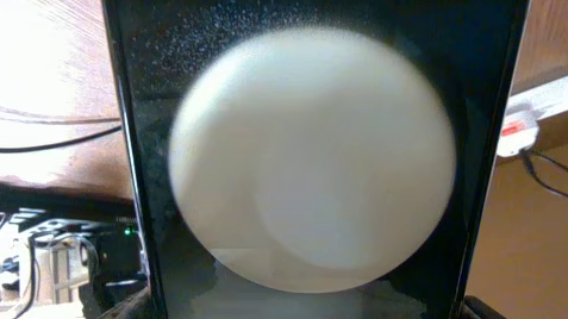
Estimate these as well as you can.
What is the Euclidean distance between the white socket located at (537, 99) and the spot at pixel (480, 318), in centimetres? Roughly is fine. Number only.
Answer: 44
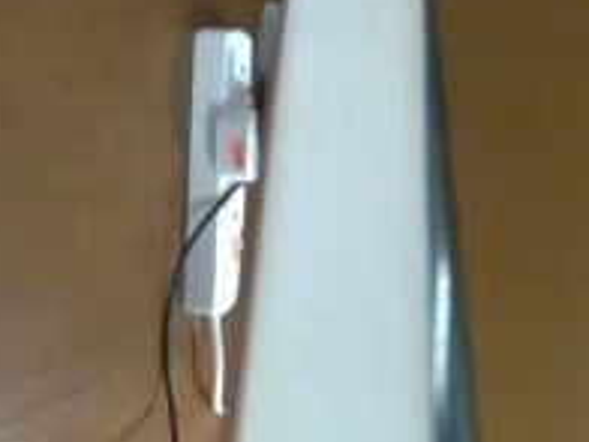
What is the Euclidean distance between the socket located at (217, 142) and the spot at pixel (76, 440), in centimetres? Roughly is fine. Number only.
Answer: 23
